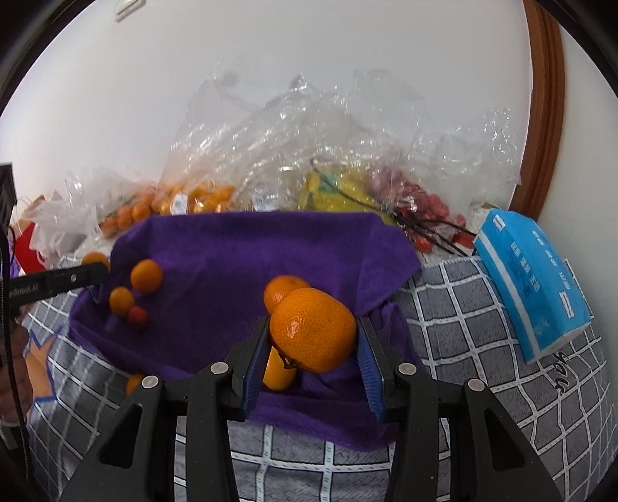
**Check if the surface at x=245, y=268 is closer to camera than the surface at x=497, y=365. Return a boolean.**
False

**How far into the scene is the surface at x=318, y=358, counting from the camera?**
9.6 cm.

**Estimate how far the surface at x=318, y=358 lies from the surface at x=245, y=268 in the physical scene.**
17.7 cm.

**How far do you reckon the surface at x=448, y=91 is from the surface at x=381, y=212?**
26.3 cm.

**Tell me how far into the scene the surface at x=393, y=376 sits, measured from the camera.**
7.0 cm.

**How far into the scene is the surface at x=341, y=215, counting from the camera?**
26.3 cm.

